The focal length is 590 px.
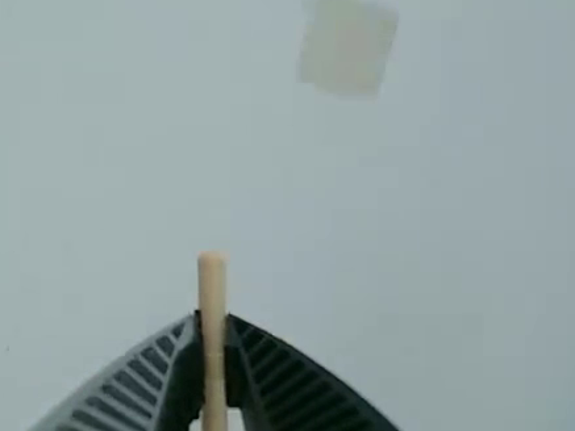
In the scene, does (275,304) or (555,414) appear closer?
(275,304)

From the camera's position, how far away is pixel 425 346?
435mm

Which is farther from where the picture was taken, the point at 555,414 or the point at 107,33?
the point at 555,414

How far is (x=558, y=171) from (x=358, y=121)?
160mm

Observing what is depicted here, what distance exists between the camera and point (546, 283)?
1.489ft

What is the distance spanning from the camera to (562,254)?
1.481 feet

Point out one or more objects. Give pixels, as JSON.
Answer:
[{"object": "single chopstick", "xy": [213, 289]}]

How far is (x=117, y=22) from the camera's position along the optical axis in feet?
1.080

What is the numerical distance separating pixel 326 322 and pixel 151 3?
0.228 m

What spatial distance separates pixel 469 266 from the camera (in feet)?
1.406

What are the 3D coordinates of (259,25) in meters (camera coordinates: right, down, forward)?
(-0.016, -0.111, 0.350)

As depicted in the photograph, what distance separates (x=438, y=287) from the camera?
1.394 ft

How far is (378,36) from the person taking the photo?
1.227 feet

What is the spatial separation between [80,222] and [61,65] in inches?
3.48

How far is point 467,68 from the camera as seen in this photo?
15.49 inches

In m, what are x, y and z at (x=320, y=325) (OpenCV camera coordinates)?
(0.022, 0.075, 0.404)

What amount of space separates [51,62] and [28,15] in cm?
2.6

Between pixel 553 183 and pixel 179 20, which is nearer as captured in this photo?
pixel 179 20
